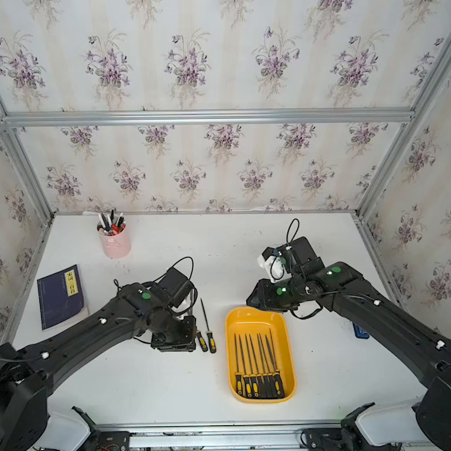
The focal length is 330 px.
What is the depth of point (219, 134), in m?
1.044
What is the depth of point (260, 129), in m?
1.036
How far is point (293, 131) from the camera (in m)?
1.038
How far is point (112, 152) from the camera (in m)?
1.072
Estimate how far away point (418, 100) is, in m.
0.937
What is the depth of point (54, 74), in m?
0.889
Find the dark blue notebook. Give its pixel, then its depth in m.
(60, 292), 1.002 m
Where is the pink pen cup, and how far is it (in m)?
(117, 246), 1.038 m
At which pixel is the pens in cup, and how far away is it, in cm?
(109, 225), 106.3 cm
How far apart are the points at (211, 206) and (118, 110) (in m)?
0.473
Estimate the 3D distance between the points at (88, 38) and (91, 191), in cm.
50.0
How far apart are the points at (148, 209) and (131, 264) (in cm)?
25.8
